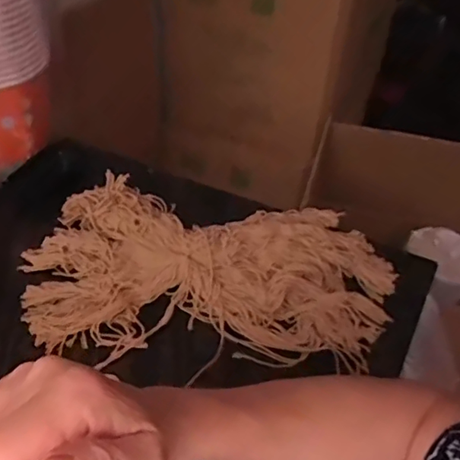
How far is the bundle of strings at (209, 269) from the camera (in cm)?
57.8
